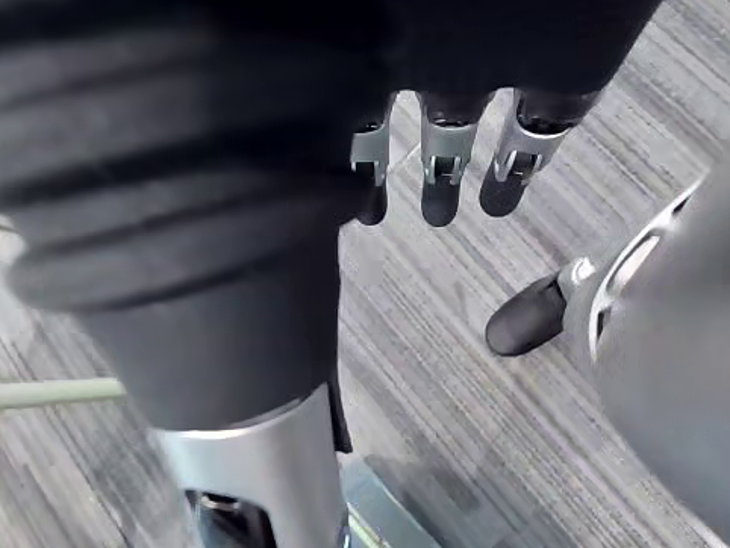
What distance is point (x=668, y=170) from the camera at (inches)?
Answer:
Its depth is about 21.1 inches.
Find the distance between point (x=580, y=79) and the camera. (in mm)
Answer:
84 millimeters or so.
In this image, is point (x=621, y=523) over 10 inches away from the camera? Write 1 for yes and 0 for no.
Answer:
1
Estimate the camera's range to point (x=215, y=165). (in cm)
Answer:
I'd estimate 4.5 centimeters.
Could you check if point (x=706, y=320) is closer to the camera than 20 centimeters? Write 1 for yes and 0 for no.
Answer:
1
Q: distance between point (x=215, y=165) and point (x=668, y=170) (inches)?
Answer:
Estimated: 24.4 inches.
